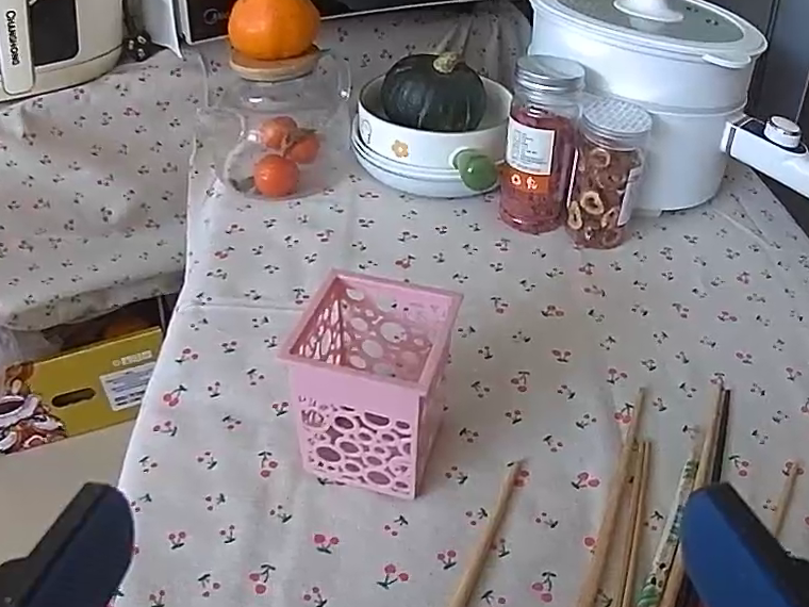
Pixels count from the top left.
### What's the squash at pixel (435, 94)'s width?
0.098 meters

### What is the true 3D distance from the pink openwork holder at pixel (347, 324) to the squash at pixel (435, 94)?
0.282 meters

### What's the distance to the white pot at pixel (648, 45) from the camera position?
0.476 meters

